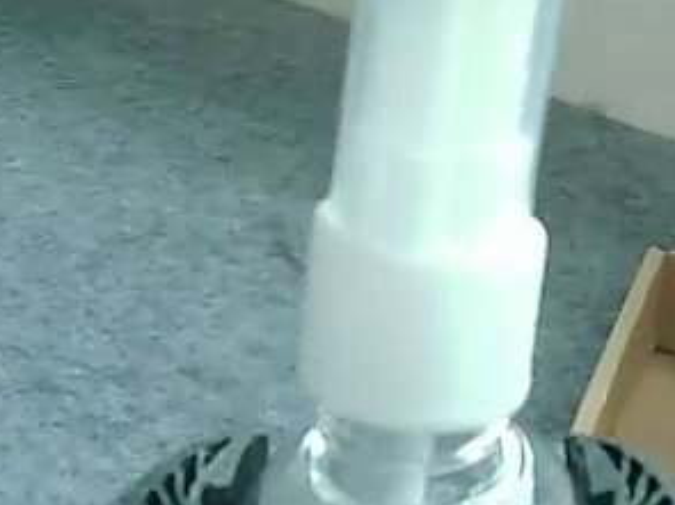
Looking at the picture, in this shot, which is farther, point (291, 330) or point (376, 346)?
point (291, 330)

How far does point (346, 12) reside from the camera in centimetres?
57.9

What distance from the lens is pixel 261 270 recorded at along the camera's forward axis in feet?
1.270

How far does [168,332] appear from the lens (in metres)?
0.357

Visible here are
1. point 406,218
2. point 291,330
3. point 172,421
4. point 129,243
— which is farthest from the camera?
point 129,243

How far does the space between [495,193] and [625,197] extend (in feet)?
1.191

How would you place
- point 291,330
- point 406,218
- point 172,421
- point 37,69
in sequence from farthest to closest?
point 37,69, point 291,330, point 172,421, point 406,218

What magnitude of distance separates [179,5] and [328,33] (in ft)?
0.287

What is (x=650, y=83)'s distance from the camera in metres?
0.478

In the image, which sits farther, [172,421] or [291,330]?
[291,330]

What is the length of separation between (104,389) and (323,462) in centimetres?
23.9

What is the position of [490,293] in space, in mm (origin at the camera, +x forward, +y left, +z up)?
(94, -14, -4)

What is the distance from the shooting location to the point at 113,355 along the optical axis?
1.141 feet

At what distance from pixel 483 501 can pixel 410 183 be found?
0.034m

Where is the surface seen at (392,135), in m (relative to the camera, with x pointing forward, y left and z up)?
(0.089, -0.005, 0.010)

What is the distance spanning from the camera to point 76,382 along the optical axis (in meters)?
0.336

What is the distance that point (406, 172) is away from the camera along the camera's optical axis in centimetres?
9.0

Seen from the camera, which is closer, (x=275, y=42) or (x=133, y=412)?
(x=133, y=412)

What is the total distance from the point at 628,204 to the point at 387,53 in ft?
1.194

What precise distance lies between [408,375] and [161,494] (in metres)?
0.029

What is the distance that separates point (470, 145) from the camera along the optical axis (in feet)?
0.289

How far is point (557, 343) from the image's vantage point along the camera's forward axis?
1.165ft

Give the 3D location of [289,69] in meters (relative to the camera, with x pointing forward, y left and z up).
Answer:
(0.529, 0.024, 0.093)
